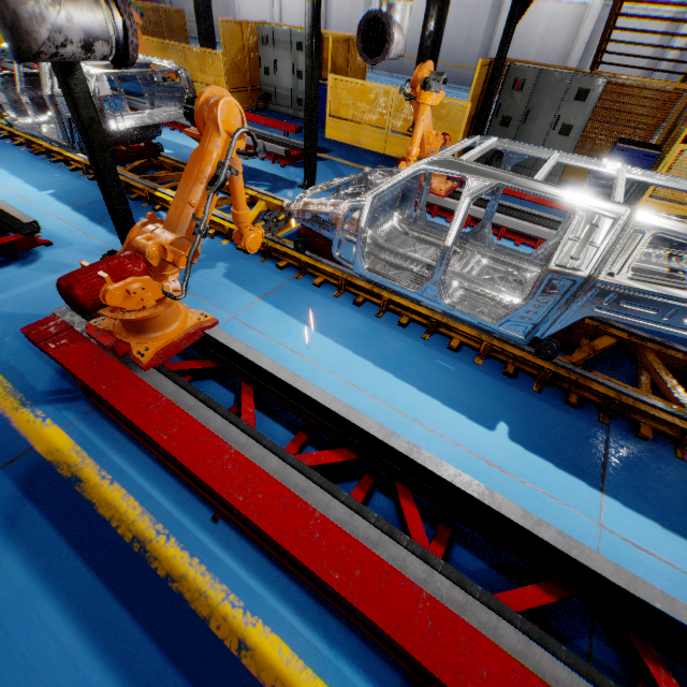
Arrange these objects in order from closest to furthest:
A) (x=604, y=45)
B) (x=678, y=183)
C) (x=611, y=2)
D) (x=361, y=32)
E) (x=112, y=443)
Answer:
(x=112, y=443)
(x=678, y=183)
(x=361, y=32)
(x=604, y=45)
(x=611, y=2)

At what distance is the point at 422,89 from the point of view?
4961 mm

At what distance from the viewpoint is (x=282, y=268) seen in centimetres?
489

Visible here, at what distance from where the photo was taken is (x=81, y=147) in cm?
624

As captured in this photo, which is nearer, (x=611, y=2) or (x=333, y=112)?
(x=333, y=112)

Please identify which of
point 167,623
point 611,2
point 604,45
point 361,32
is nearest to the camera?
point 167,623

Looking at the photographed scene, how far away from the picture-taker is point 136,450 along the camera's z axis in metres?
2.80

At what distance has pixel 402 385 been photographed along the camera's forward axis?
3541mm

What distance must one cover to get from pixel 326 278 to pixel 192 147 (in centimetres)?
644

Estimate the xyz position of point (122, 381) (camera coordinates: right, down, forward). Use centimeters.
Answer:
(-163, 28, 254)

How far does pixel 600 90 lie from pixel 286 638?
10.9m

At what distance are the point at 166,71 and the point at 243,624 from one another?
7532mm

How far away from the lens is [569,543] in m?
2.21

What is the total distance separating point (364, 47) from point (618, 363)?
5.63 m

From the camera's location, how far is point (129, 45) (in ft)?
9.48

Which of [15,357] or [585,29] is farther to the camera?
[585,29]

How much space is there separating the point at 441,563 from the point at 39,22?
15.0ft

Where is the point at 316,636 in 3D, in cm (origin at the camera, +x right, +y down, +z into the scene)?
(-16, 176, 207)

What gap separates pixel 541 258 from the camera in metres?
4.50

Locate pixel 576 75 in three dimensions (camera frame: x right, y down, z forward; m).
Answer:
(5.14, -5.89, 7.56)

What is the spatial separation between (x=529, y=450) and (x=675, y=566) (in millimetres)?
1168

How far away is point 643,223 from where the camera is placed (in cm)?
251

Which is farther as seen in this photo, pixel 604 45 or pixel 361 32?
pixel 604 45
